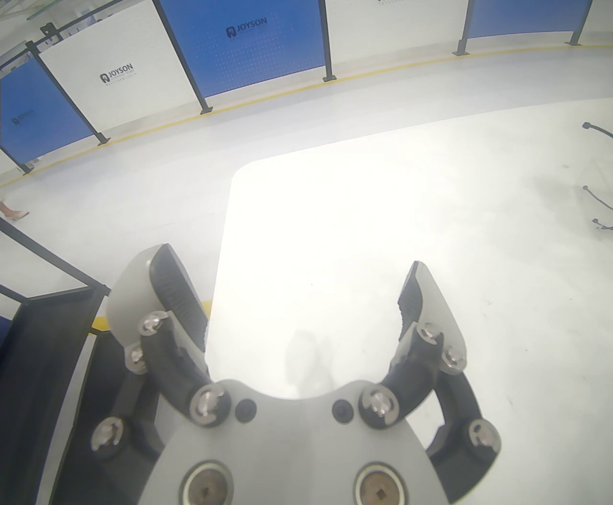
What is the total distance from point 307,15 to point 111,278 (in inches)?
117.19

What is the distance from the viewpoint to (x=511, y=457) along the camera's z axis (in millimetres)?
154

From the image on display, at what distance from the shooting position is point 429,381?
0.07 meters

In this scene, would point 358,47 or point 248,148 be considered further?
point 358,47

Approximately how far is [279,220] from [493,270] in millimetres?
280

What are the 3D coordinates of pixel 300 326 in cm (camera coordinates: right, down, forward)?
(0.3, 8.3, 25.5)

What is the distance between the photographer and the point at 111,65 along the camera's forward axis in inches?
88.53

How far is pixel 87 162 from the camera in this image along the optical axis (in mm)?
2751

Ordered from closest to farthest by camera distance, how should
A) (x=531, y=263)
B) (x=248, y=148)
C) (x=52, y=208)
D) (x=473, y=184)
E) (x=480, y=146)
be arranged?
(x=531, y=263)
(x=473, y=184)
(x=480, y=146)
(x=248, y=148)
(x=52, y=208)

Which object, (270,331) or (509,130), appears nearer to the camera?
(270,331)

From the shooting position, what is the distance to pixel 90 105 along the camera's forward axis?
255.3cm

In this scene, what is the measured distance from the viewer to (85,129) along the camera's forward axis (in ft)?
9.17

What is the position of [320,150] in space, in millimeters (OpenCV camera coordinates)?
(45, -200, 449)

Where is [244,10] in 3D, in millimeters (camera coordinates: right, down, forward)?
(-519, -2367, 2079)

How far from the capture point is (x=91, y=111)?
8.551 ft

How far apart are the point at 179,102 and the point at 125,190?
1.30 meters

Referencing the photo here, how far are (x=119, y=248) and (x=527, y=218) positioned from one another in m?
2.12

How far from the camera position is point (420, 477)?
47 mm

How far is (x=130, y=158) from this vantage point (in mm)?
2502

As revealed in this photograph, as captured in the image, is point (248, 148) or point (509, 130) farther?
point (248, 148)

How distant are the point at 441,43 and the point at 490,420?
3645 mm

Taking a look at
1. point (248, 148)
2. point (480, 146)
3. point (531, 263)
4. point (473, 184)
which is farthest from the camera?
point (248, 148)

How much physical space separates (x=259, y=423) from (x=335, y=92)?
9.576 feet
